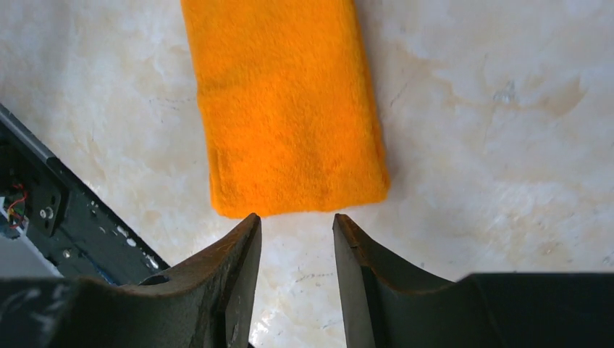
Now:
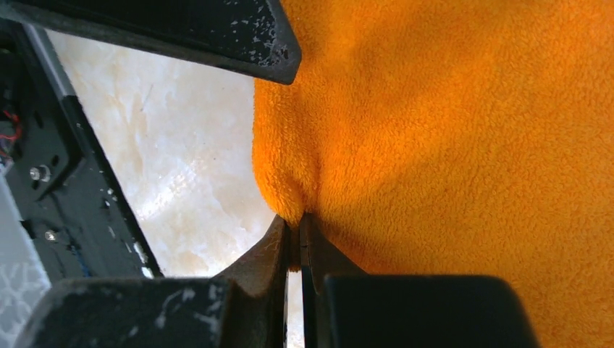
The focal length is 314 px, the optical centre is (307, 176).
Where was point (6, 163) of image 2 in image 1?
[23, 225]
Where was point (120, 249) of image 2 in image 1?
[112, 238]
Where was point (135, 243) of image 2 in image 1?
[117, 227]
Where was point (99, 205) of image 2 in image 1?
[89, 216]
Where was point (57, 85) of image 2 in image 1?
[40, 154]
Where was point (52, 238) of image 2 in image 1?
[68, 256]
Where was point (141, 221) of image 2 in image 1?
[116, 210]
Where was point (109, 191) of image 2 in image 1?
[92, 203]
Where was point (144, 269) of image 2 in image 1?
[128, 240]
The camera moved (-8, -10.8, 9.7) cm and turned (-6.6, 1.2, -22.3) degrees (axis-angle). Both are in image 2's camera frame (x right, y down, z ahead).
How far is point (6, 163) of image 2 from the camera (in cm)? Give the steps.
In image 1: (23, 225)
Lens distortion: small
Without the rotation = (23, 225) rotated by (6.6, -1.2, 22.3) degrees = (18, 75)
Shift in y = 75 - 163 = -88 px
Pixels from centre = 75 - 176 = -101 px
Depth = (focal length * move down - pixels from centre * move ahead) / shift = (314 * (-10.8) - (-101) * 9.7) / (-88) = (-3391.2 - (-979.7)) / (-88) = -2411.5 / (-88) = 27.4 cm
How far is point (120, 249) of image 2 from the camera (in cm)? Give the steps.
In image 1: (112, 238)
Lens distortion: small
Without the rotation = (112, 238) rotated by (6.6, -1.2, 22.3) degrees = (101, 122)
Shift in y = 122 - 249 = -127 px
Pixels from centre = 122 - 176 = -54 px
Depth = (focal length * move down - pixels from centre * move ahead) / shift = (314 * (-10.8) - (-54) * 9.7) / (-127) = (-3391.2 - (-523.8)) / (-127) = -2867.4 / (-127) = 22.6 cm
